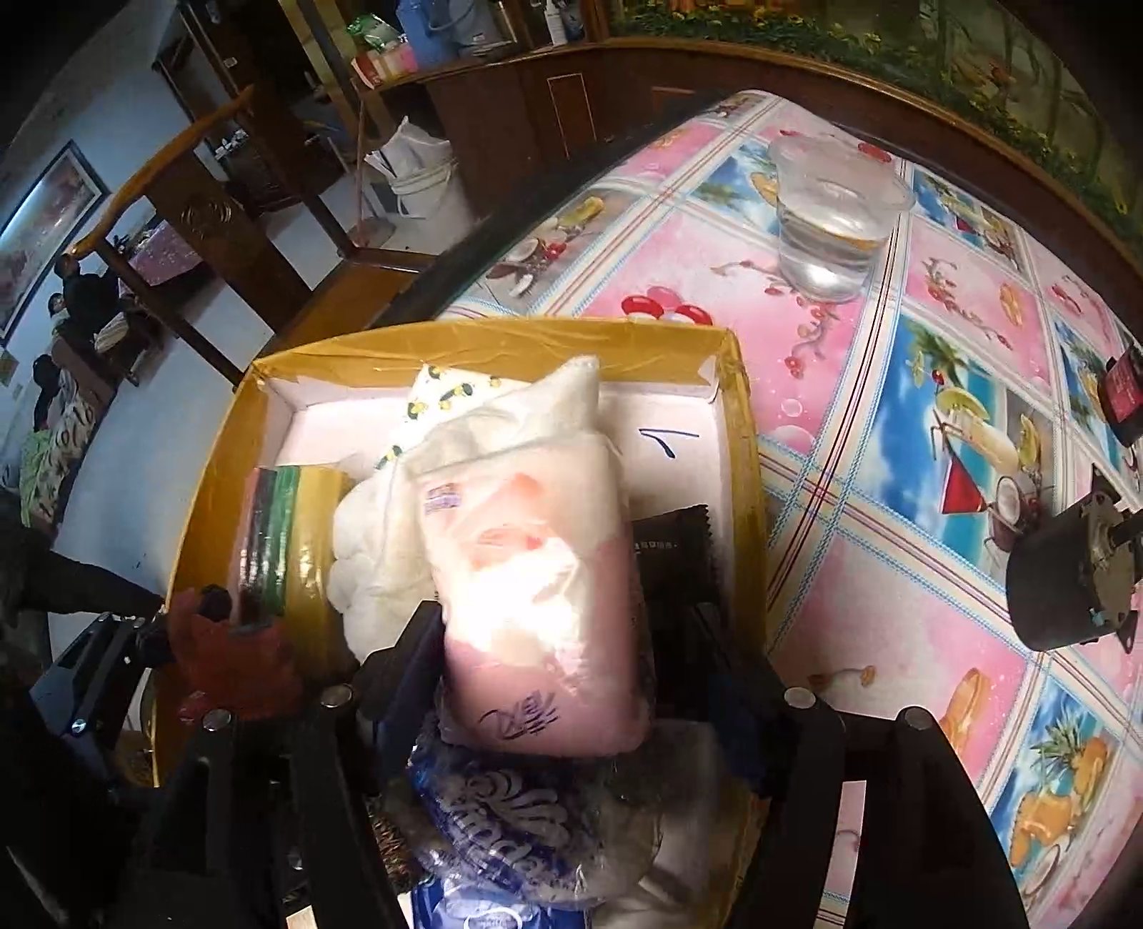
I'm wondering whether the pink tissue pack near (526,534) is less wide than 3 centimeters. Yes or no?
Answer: No.
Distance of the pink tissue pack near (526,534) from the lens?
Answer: 10.3 centimeters.
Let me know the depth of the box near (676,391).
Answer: 18.0 centimeters.
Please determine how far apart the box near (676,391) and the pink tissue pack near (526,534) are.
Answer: 10.9 centimeters.
